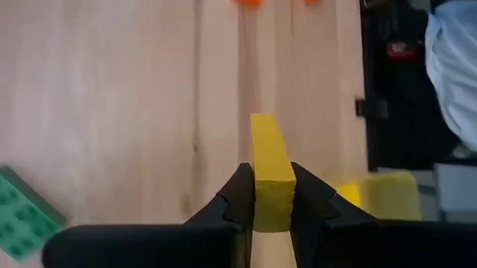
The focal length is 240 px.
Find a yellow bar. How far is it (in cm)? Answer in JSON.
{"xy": [276, 181], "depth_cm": 8.1}
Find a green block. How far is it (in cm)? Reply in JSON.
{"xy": [32, 220], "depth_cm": 16.8}
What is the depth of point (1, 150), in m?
0.179
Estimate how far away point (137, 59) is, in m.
0.220
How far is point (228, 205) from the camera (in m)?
0.068
